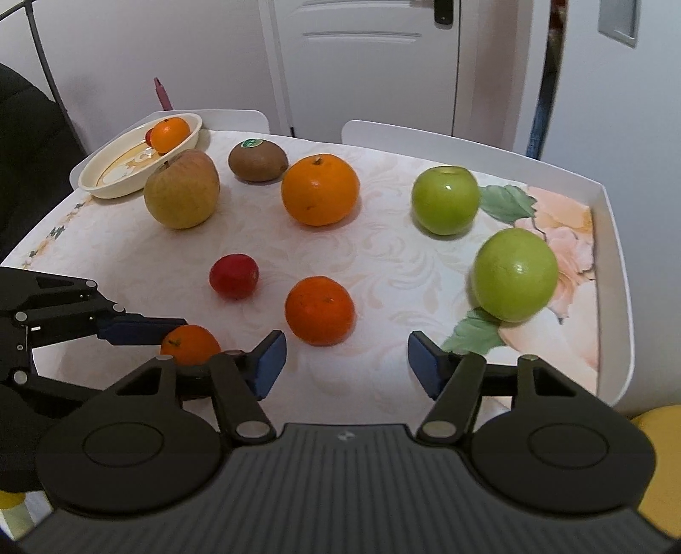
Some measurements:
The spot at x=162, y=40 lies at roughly 28.6in from the camera.
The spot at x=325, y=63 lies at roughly 44.3in from the camera.
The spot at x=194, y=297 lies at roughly 8.3in from the camera.
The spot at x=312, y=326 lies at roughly 6.5in from the camera.
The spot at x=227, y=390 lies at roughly 2.8in from the camera.
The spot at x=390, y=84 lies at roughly 42.5in from the camera.
